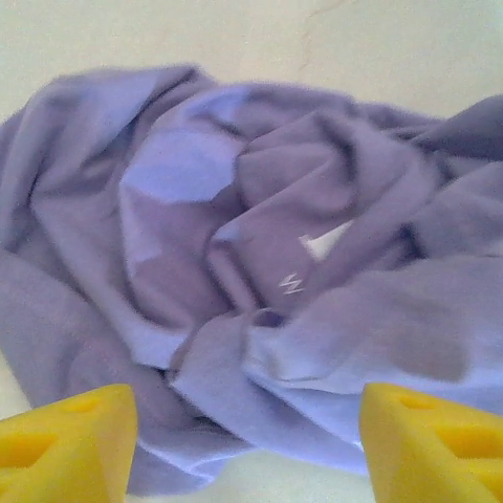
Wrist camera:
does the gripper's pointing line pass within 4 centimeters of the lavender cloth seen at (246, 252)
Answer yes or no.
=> yes
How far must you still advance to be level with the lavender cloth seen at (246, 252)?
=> about 12.8 centimeters
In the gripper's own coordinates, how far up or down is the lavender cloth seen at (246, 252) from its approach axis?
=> down 2.4 centimeters
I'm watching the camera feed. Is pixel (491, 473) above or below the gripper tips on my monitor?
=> below
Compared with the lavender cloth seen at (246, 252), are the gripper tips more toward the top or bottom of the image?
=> bottom
